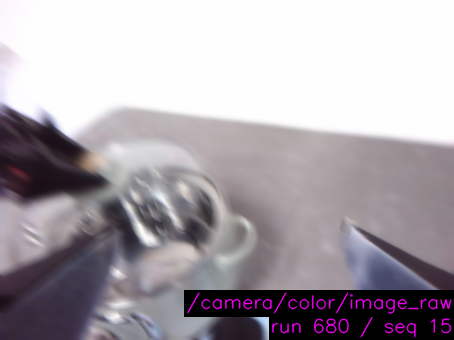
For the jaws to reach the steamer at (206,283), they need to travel 3 cm to the left, 20 cm down and 19 cm forward.
